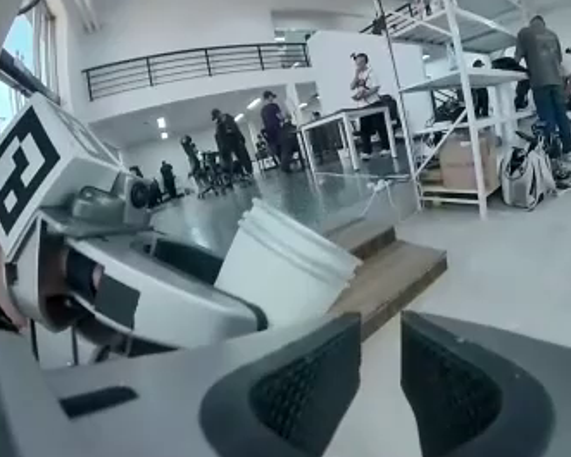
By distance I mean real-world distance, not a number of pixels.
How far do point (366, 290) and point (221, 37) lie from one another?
726.1 centimetres

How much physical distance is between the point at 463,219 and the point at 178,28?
7.341 m

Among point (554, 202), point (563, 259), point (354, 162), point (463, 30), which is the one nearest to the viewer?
point (563, 259)

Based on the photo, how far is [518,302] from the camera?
712mm

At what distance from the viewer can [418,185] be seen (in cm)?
179.3

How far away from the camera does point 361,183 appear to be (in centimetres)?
212.7

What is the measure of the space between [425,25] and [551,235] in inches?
60.99

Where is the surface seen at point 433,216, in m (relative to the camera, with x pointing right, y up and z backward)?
(1.053, 0.066, -1.665)

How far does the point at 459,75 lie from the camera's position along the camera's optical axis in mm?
1176

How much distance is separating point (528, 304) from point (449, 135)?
1.174m

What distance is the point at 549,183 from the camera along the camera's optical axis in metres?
1.096

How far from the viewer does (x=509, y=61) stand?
1.431m

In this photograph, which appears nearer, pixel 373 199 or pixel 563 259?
pixel 563 259

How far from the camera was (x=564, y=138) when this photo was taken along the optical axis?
4.544 feet

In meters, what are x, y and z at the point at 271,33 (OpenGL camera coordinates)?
(-0.723, 5.232, -6.192)

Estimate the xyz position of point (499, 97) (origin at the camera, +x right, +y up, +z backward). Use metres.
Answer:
(2.385, 1.516, -2.058)

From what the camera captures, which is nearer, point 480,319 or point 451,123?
point 480,319

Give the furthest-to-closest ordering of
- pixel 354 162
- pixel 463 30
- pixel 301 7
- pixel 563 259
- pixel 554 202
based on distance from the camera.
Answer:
pixel 301 7
pixel 354 162
pixel 463 30
pixel 554 202
pixel 563 259

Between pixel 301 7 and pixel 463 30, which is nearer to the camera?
pixel 463 30

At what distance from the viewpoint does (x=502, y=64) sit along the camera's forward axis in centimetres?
148.3

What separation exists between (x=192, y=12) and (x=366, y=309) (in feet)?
24.957

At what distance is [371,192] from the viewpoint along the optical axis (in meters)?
1.769

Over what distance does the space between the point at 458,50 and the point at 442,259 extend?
1.242m
